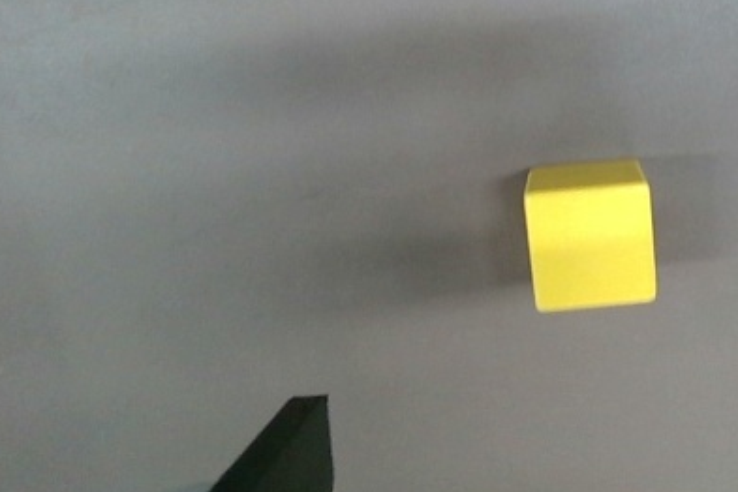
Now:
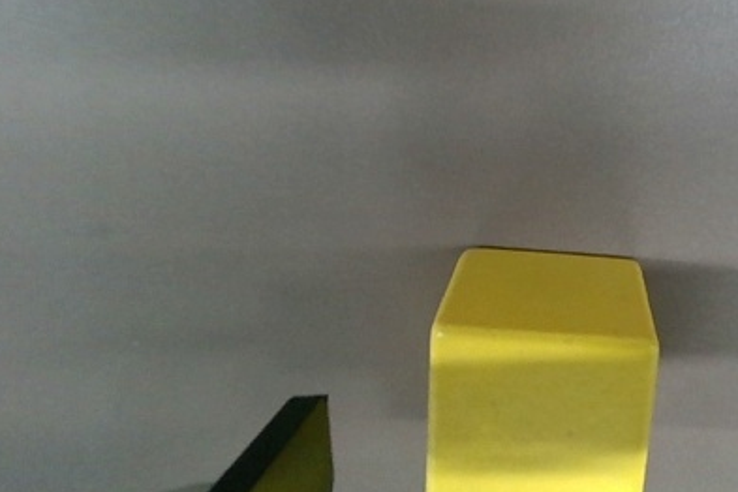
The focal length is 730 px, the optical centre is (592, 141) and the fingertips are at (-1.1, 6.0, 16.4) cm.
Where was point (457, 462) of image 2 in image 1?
[548, 269]
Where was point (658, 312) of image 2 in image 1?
[651, 180]
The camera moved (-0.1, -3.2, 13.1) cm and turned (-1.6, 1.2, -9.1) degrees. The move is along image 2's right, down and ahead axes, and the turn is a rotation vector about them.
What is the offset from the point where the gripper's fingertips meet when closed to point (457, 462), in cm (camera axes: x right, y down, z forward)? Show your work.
Match in image 1: (548, 269)
Lens distortion: small
With the camera's turn undone = (548, 269) rotated by (1.6, -1.2, 9.1) degrees = (515, 239)
Parallax in y = 239 - 462 = -223 px
Pixels from centre = 239 - 141 = 98 px
Depth = (focal length * move down - pixels from centre * move ahead) / parallax = (730 * (-3.2) - 98 * 13.1) / (-223) = (-2336 - 1283.8) / (-223) = -3619.8 / (-223) = 16.2 cm
Right of the camera = (x - centre x) * depth / focal length = (457 - 592) * 16.2 / 730 = -3.0 cm
Down from the camera = (y - centre y) * depth / focal length = (462 - 141) * 16.2 / 730 = 7.1 cm
From the fingertips = (right, down, depth) - fingertips = (-3.0, 7.1, 16.2) - (-1.1, 6.0, 16.4) = (-1.9, 1.1, -0.2) cm
Between the fingers? maybe
